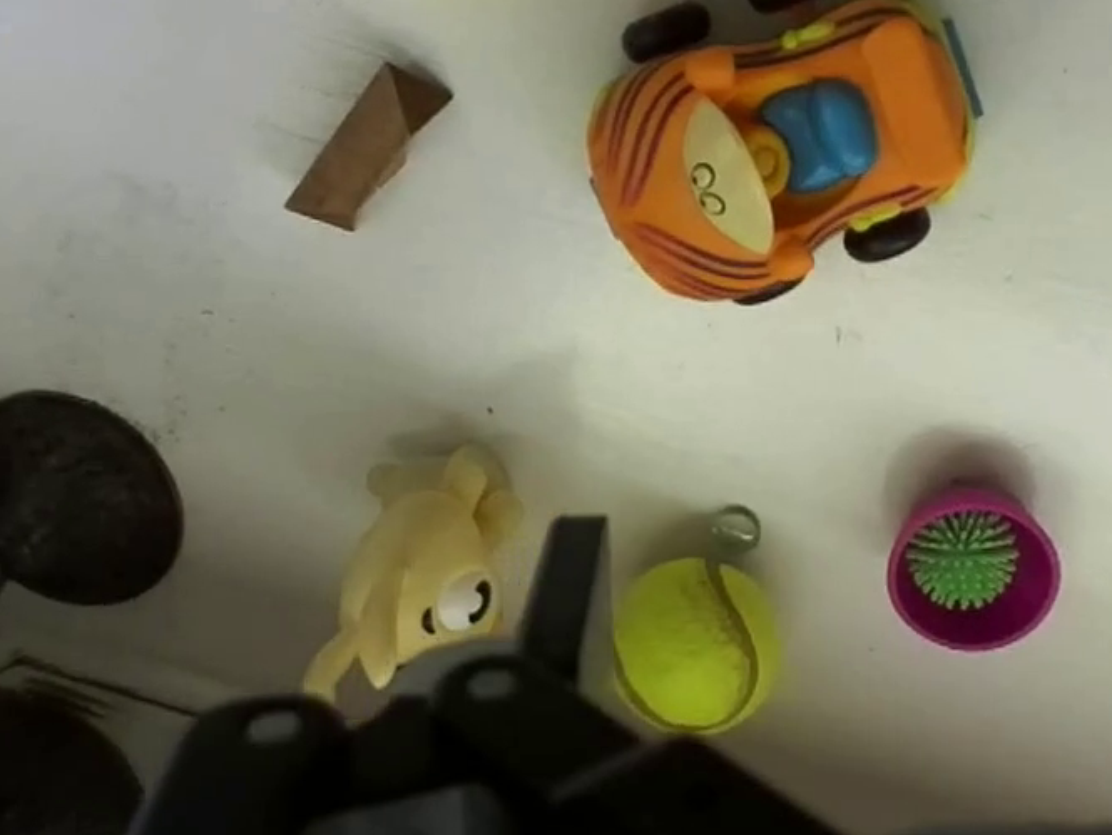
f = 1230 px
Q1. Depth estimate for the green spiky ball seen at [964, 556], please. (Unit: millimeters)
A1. That's 444 millimeters.

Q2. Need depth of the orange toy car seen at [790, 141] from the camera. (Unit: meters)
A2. Somewhere near 0.361 meters.

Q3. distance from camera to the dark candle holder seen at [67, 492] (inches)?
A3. The camera is 19.8 inches from the dark candle holder seen at [67, 492].

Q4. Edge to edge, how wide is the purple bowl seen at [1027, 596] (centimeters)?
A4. Somewhere near 6.0 centimeters.

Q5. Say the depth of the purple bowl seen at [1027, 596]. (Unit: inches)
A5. Roughly 17.2 inches.

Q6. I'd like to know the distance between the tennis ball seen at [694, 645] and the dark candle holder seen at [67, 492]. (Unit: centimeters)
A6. About 27.4 centimeters, straight-line.

